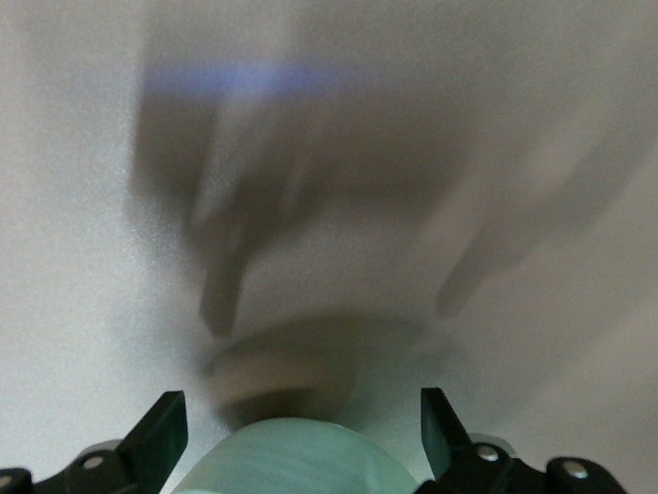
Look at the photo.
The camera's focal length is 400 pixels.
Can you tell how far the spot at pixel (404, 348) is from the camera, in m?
0.178 m

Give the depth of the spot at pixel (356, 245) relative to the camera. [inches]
5.6 in

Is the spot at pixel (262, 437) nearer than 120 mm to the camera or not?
no

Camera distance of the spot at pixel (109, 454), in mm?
106 mm

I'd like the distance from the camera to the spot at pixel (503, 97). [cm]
11.3 cm

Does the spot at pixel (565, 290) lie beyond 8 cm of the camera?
yes

